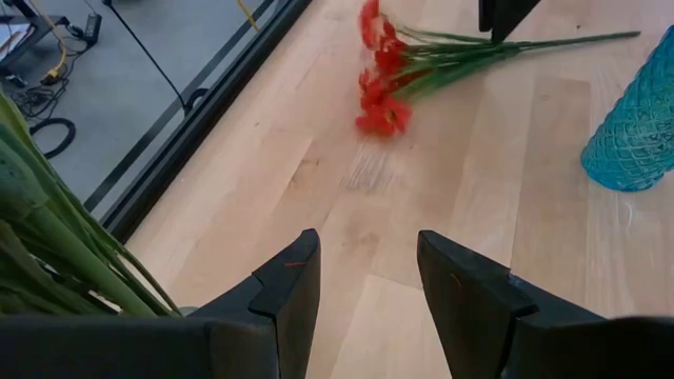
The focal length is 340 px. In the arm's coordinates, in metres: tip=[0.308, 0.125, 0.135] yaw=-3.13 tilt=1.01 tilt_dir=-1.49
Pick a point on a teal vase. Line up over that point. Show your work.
Teal vase: at (637, 126)
Spot straight below the gripper: (383, 354)
Error right in the picture ≈ 0.186 m
Error up in the picture ≈ 0.125 m
Picture right, in the arm's axes = (cos(yaw), sin(yaw)) = (cos(-3.13), sin(-3.13)) = (-1.000, -0.012)
Picture up, in the arm's axes = (-sin(yaw), cos(yaw)) = (0.012, -1.000)
Move = error right · picture right + error up · picture up = 0.186 · (-1.000, -0.012) + 0.125 · (0.012, -1.000) = (-0.184, -0.127) m
Target = tip + move = (0.308, 0.125) + (-0.184, -0.127) = (0.124, -0.002) m
Distance to move = √((-0.184)² + (-0.127)²) = 0.224 m
Already lined up (within 0.02 m)? 0.224 ≥ 0.02, so no
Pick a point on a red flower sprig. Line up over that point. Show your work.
Red flower sprig: at (392, 82)
Spot straight below the gripper: (383, 354)
Error right in the picture ≈ 0.031 m
Error up in the picture ≈ 0.262 m
Picture right, in the arm's axes = (cos(yaw), sin(yaw)) = (cos(-3.13), sin(-3.13)) = (-1.000, -0.012)
Picture up, in the arm's axes = (-sin(yaw), cos(yaw)) = (0.012, -1.000)
Move = error right · picture right + error up · picture up = 0.031 · (-1.000, -0.012) + 0.262 · (0.012, -1.000) = (-0.028, -0.262) m
Target = tip + move = (0.308, 0.125) + (-0.028, -0.262) = (0.280, -0.137) m
Distance to move = √((-0.028)² + (-0.262)²) = 0.263 m
Already lined up (within 0.02 m)? 0.263 ≥ 0.02, so no
